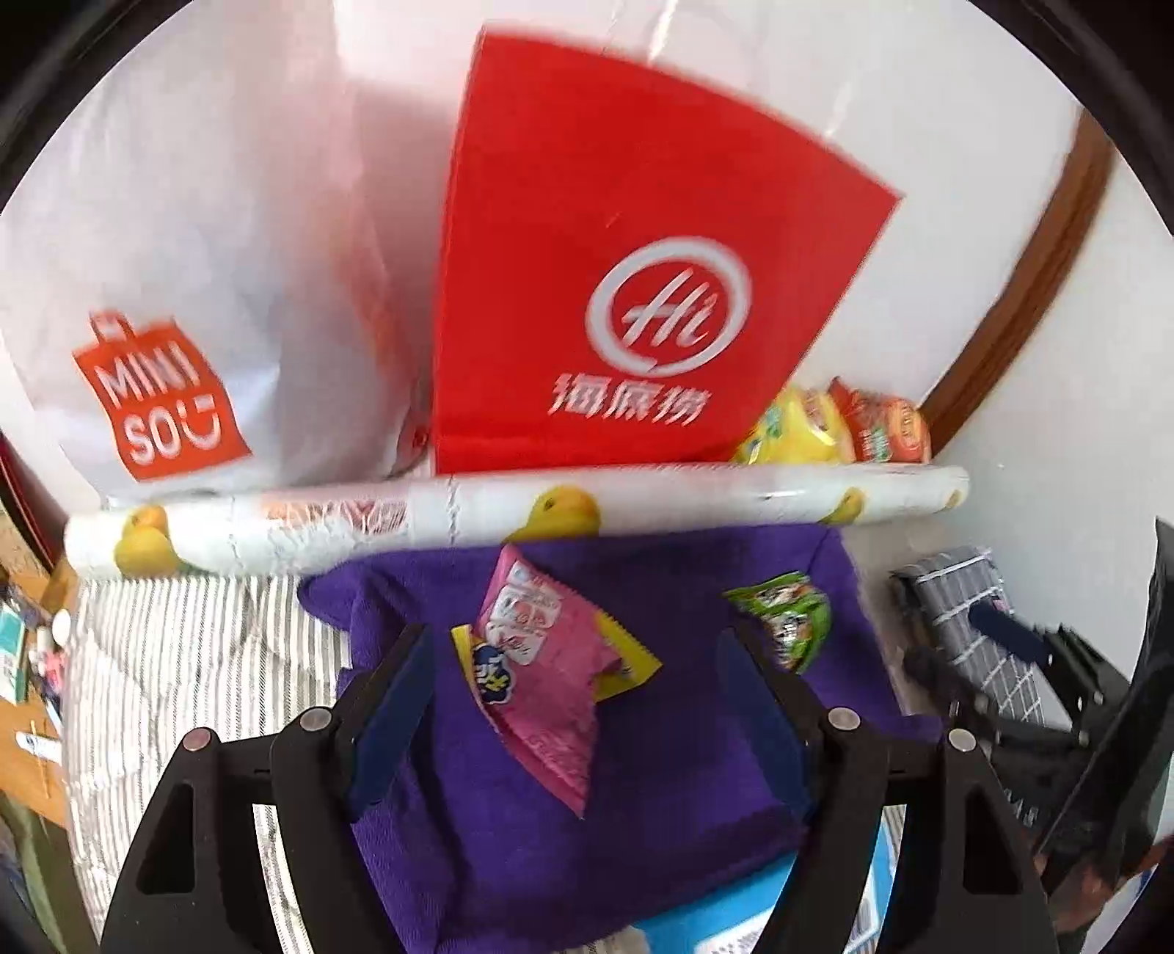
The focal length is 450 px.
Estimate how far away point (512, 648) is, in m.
0.18
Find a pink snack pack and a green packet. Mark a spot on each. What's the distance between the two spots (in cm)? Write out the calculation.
Pink snack pack: at (540, 650), depth ≈ 18.2 cm
Green packet: at (792, 610), depth ≈ 25.6 cm
Difference across the image ≈ 15.1 cm
Depth difference = 25.6 - 18.2 = 7.4 cm
Total distance = √(difference across the image² + depth difference²) = √(15.1² + 7.4²) = 16.8 cm
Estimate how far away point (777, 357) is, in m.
0.25
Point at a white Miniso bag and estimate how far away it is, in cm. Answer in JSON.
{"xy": [226, 310], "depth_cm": 11.8}
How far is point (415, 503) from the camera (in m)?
0.22
